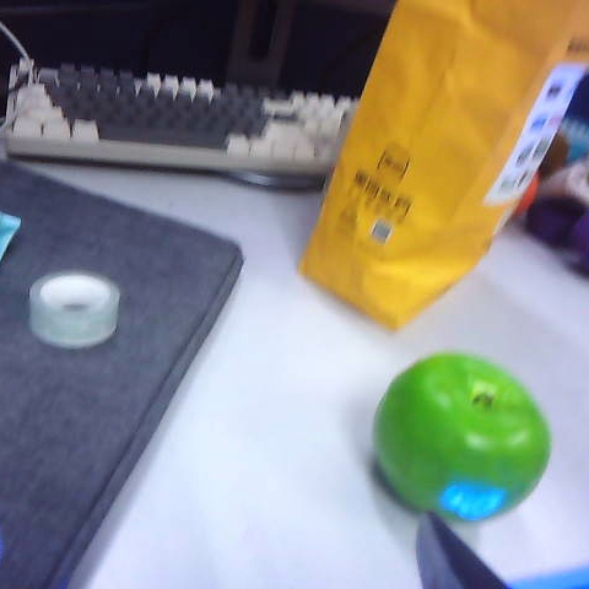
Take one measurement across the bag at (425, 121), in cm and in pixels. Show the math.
Physical span ≈ 12.0 cm
Endpoints: (365, 88), (531, 179)
Apparent span = √((531 - 365)² + (179 - 88)²) = 189 px
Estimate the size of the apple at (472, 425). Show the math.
Physical span ≈ 8.1 cm
Endpoints: (401, 497), (518, 380)
Apparent span = √((518 - 401)² + (497 - 380)²) = 165 px
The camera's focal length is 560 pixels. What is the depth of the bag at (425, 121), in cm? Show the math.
Distance from the camera = focal length · physical span / apparent span = 560 · 12.0 / 189 = 35.6 cm
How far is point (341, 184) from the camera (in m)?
0.39
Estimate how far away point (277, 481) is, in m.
0.28
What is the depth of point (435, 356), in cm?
28.2
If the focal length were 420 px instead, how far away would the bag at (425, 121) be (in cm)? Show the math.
Distance from the camera = focal length · physical span / apparent span = 420 · 12.0 / 189 = 26.7 cm
